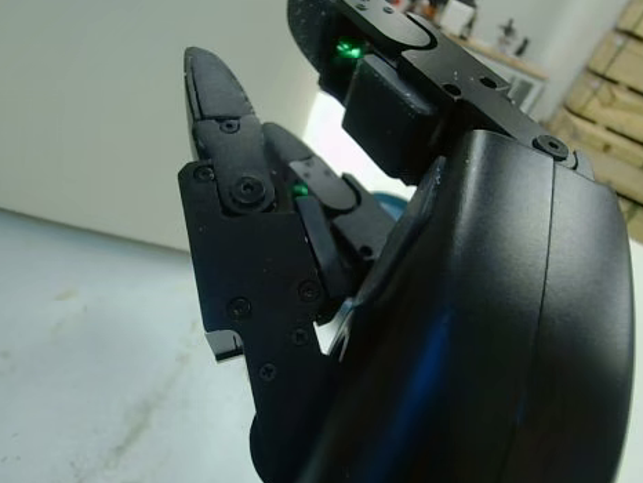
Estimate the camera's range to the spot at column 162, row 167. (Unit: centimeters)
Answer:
Maybe 20.9cm.
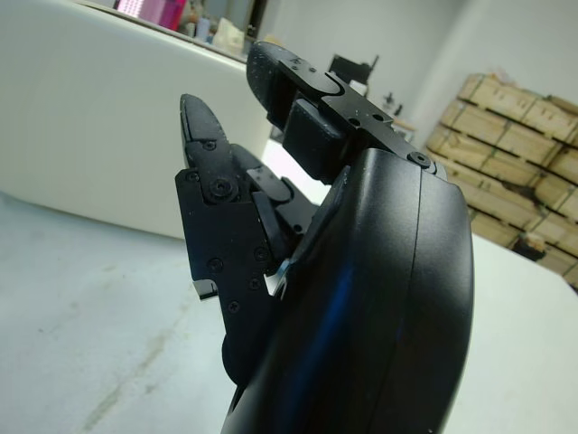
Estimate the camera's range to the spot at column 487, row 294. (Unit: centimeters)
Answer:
Maybe 39.2cm.
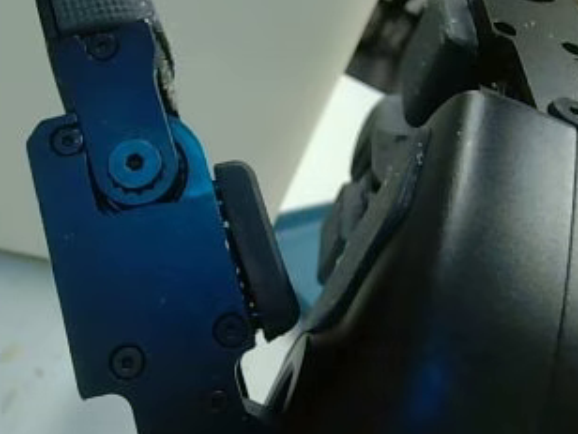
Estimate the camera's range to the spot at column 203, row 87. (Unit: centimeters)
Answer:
Maybe 18.4cm.
